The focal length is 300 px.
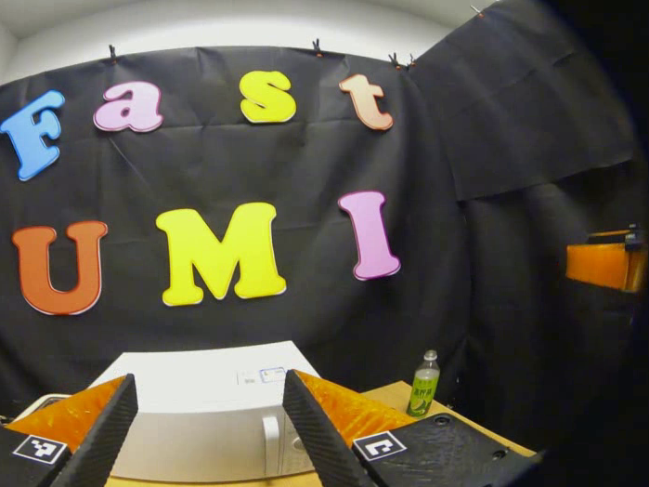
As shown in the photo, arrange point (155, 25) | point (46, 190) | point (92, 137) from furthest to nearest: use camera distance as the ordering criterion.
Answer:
point (155, 25), point (92, 137), point (46, 190)

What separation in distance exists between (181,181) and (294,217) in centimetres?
34.7

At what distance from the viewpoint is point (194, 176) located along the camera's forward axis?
0.760 metres

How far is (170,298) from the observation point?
695 millimetres

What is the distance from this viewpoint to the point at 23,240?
19.46 inches

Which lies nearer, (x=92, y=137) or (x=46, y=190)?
(x=46, y=190)

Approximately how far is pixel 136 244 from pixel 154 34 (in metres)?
0.966

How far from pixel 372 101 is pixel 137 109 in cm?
82.2

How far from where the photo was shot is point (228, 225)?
2.580 ft

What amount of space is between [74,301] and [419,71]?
61.71 inches

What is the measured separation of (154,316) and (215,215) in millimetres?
362

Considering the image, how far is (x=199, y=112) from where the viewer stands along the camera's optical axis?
0.784 meters

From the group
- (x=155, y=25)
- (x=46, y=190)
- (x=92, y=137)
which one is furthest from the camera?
(x=155, y=25)

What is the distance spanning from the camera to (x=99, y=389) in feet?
0.296

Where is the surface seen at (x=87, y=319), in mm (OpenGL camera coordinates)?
(-601, -237, -571)

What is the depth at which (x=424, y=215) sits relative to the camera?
972mm

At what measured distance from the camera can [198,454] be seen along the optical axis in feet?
1.052

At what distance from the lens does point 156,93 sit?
2.388ft

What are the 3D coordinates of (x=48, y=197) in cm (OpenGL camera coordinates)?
(-74.7, 16.0, -55.2)

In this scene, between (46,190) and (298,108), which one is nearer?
(46,190)

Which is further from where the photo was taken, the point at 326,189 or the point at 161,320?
the point at 326,189

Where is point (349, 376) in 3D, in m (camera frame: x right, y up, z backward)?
(0.109, -0.456, -0.843)

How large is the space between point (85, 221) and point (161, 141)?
13.79 inches
